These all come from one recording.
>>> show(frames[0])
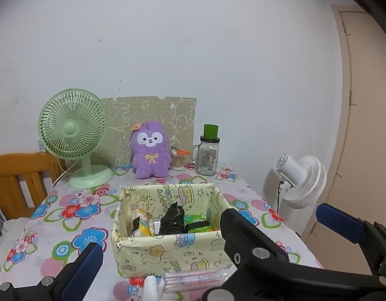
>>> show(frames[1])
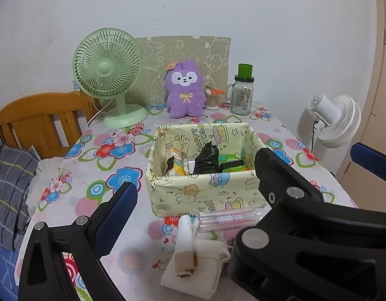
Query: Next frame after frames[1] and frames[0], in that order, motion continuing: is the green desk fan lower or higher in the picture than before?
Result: Lower
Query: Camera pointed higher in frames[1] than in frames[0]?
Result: No
